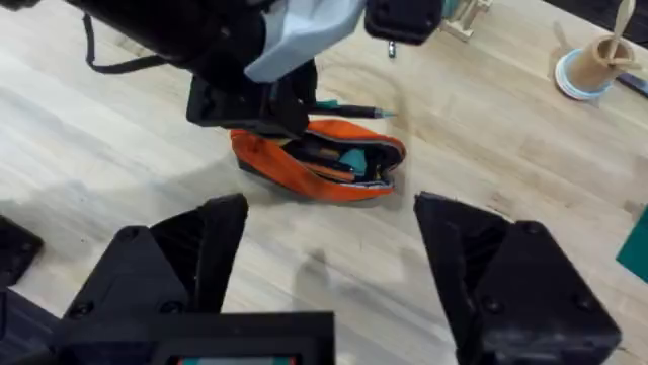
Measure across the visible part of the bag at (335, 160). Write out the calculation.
Real span ≈ 21.9 cm
Edges: (238, 160), (402, 160)
Span in pixels = 402 − 238 = 164 px
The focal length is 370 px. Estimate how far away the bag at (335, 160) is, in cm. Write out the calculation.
Depth = focal length × real span / span in pixels = 370 × 21.9 / 164 = 49.4 cm
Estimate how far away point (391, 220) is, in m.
0.521
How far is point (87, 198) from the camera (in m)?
0.515
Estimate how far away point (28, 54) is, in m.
0.561
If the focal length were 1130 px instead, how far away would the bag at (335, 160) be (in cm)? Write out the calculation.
Depth = focal length × real span / span in pixels = 1130 × 21.9 / 164 = 150.9 cm
